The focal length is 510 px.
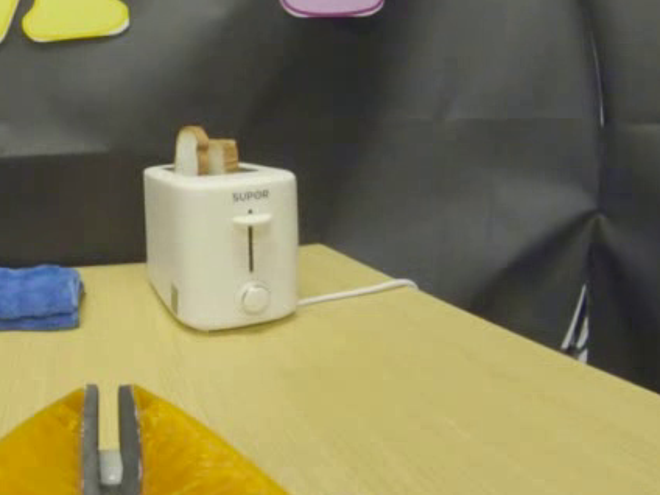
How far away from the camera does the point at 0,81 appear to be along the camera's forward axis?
0.557m

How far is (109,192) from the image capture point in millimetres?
647

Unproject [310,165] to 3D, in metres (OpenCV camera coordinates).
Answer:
(-0.025, -0.130, 0.726)

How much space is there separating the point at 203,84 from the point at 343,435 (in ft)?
1.736

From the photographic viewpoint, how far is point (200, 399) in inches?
14.31

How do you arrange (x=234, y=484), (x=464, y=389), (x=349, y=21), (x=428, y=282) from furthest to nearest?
1. (x=428, y=282)
2. (x=349, y=21)
3. (x=464, y=389)
4. (x=234, y=484)

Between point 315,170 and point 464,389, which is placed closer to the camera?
point 464,389

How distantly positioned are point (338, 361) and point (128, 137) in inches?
17.14

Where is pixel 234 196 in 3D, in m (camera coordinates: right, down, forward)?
(-0.086, -0.053, 0.459)

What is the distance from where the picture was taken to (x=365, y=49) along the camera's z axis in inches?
27.18

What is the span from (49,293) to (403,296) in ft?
1.326

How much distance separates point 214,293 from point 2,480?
1.318 ft

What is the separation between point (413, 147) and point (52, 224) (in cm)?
53.7

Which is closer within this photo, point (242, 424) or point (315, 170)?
point (242, 424)

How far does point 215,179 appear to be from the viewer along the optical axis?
463 millimetres

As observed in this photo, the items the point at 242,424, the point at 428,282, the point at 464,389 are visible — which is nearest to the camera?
the point at 242,424

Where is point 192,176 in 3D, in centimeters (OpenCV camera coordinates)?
(-14.0, -8.4, 51.2)

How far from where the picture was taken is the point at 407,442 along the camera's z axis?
0.321m

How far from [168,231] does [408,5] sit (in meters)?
0.511

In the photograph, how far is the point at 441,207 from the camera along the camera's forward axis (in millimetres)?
781

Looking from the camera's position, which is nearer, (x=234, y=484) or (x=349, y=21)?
(x=234, y=484)

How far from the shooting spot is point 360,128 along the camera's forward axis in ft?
2.389

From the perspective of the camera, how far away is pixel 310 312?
56.1 centimetres
